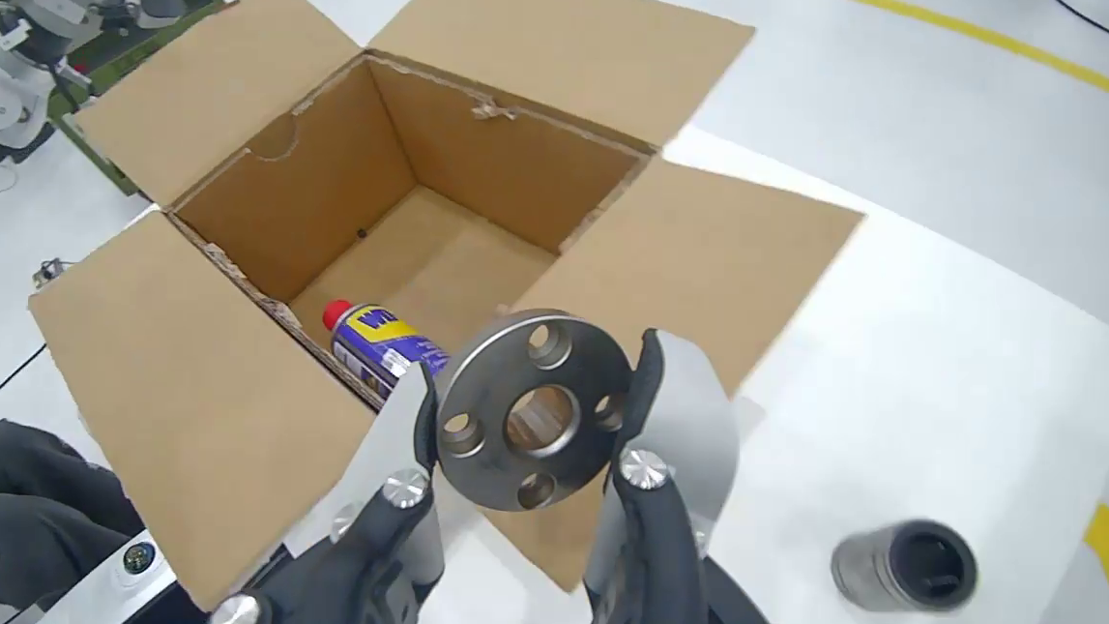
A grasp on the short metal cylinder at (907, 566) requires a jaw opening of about 47 millimeters.
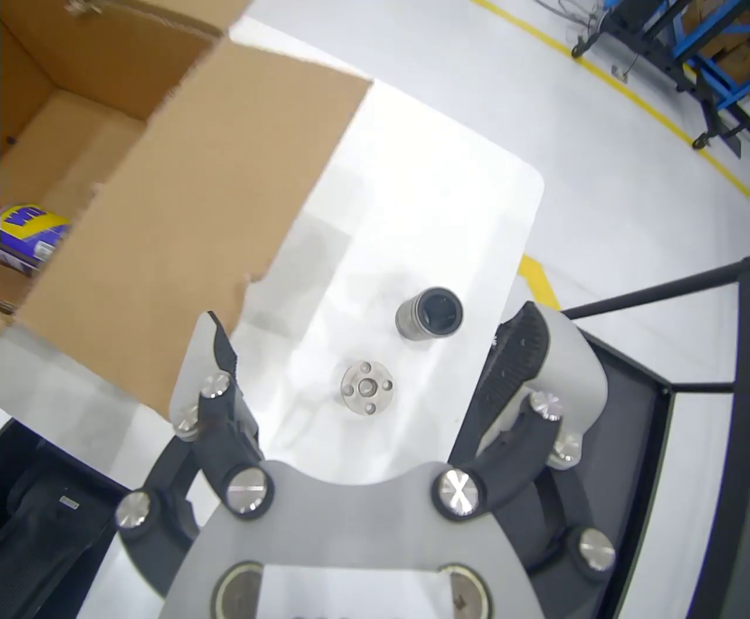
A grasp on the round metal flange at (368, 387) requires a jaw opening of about 56 millimeters.
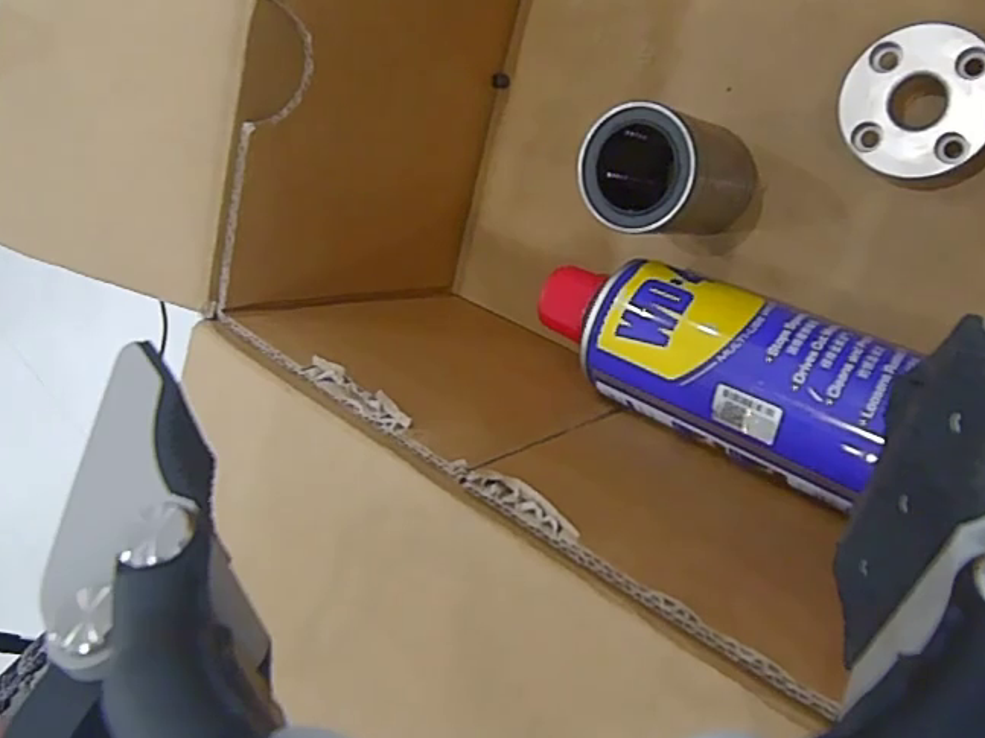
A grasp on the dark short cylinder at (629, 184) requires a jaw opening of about 47 millimeters.
